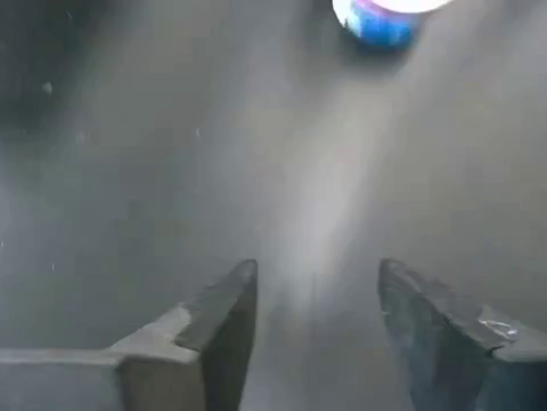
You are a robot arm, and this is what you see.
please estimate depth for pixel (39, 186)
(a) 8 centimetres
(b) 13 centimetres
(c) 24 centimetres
(c) 24 centimetres
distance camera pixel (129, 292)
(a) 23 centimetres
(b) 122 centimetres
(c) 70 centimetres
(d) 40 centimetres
(a) 23 centimetres
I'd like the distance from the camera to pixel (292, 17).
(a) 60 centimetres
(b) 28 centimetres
(b) 28 centimetres
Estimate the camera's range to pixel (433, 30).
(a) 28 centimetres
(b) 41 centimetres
(a) 28 centimetres
